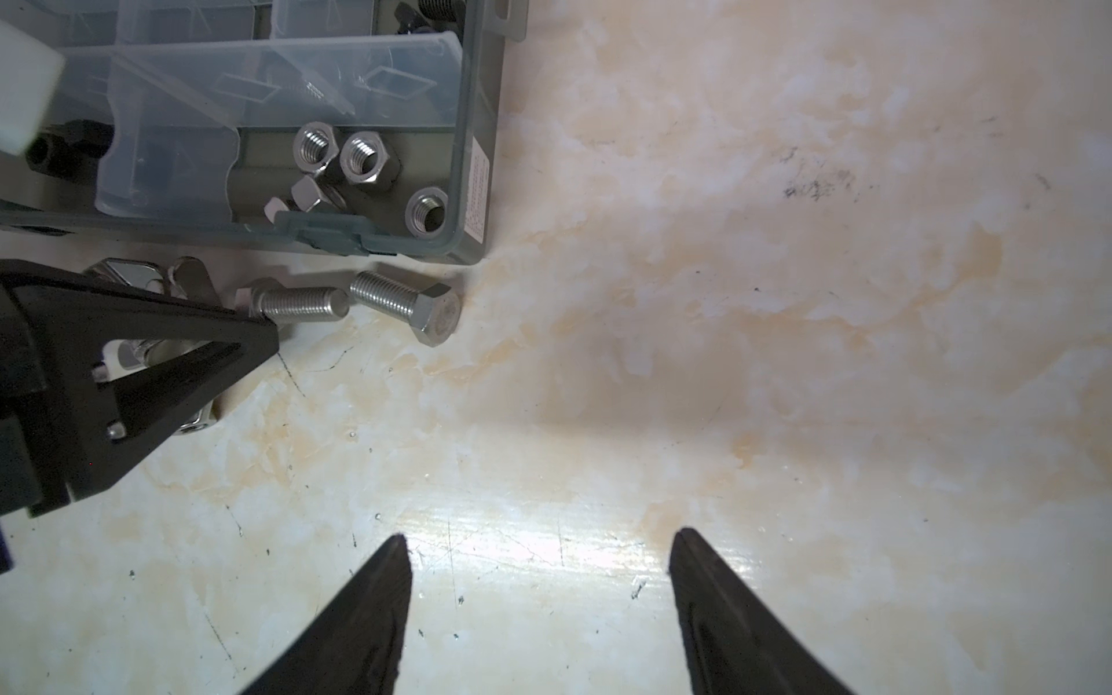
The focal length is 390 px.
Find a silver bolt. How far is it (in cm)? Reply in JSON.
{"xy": [426, 310], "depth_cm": 16.8}
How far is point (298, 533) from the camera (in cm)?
20.1
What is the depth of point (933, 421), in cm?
15.5
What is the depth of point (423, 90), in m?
0.163
